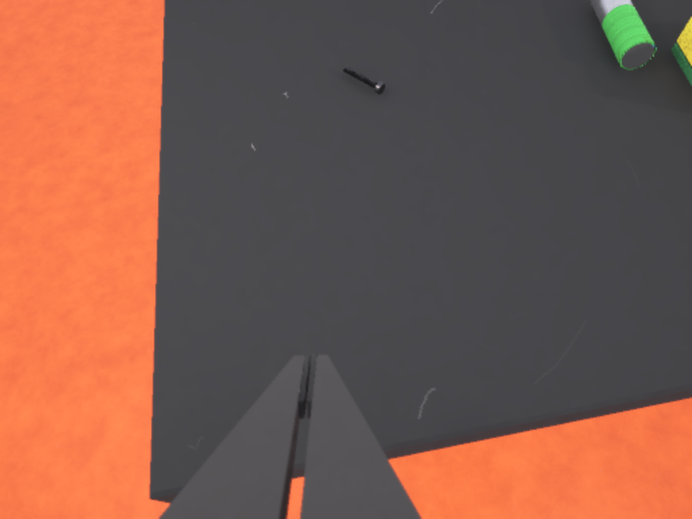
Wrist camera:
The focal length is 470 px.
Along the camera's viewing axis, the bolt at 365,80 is 31.1cm out.
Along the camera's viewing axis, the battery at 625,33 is 30.7cm out.
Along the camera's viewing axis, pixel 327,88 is 31.6cm out.
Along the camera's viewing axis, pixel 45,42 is 187.0cm out.
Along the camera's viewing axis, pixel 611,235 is 24.9cm out.
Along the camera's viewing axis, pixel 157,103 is 166.2cm out.
